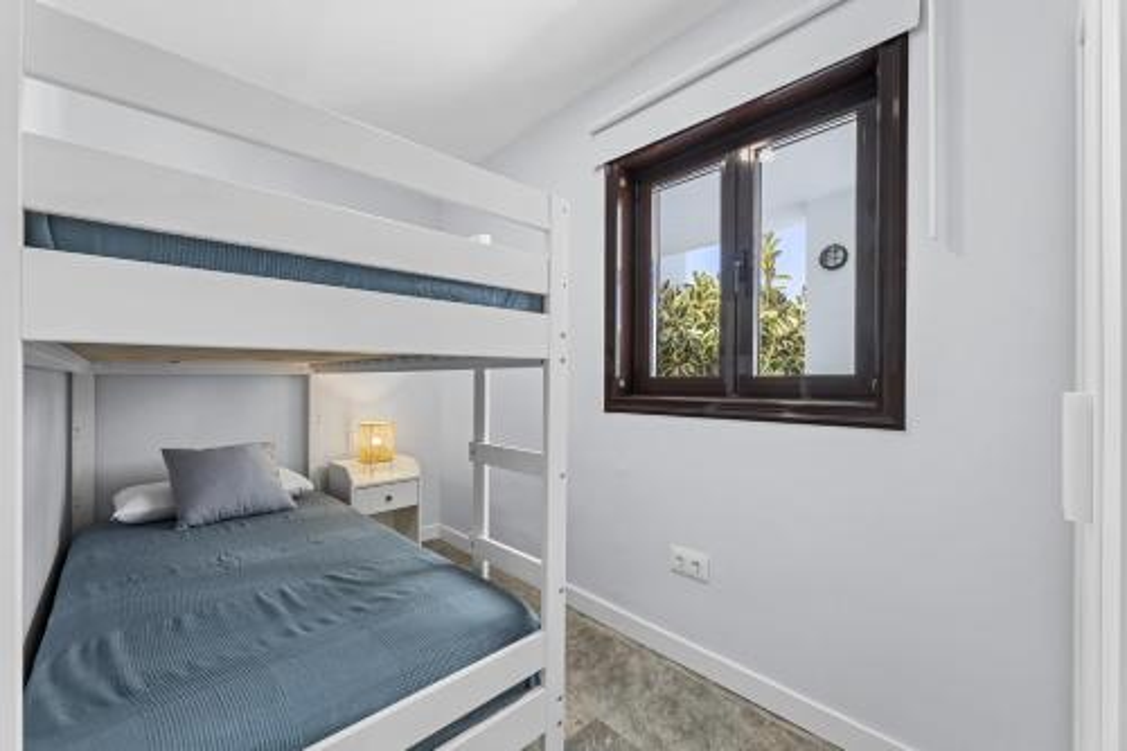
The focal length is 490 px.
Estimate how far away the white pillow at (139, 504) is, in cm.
192.5
